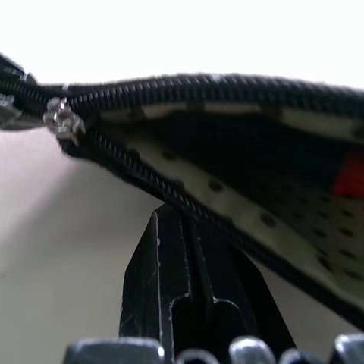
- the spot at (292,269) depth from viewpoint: 6 cm.
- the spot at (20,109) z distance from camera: 8 cm.
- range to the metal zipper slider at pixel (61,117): 7 cm.
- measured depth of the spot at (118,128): 7 cm.
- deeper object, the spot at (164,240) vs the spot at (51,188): The spot at (51,188).
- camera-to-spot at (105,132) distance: 7 cm.
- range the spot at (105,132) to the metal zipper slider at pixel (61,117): 1 cm.
